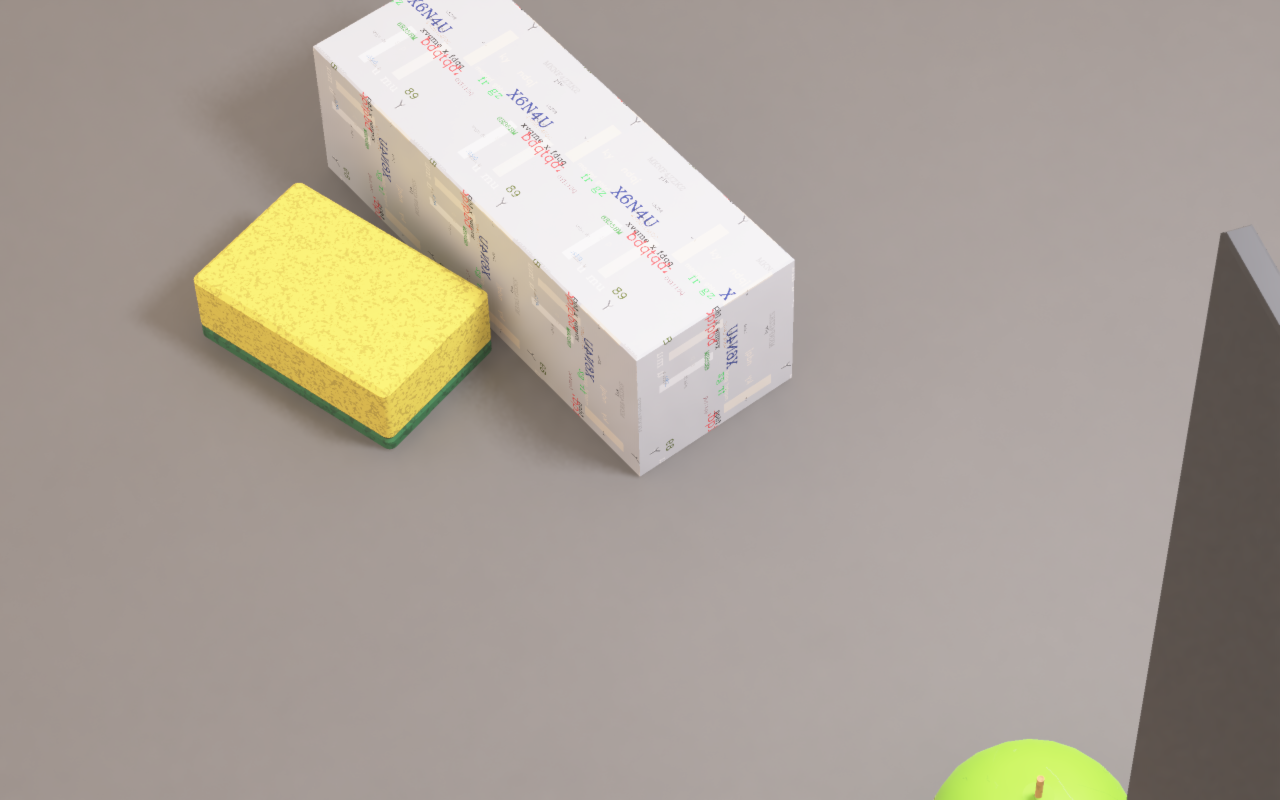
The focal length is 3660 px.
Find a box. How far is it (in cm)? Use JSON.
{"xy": [560, 218], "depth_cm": 132.9}
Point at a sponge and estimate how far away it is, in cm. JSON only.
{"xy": [344, 314], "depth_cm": 135.0}
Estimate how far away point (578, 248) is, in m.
1.321
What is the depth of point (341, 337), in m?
1.343
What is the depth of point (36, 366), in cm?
138.1
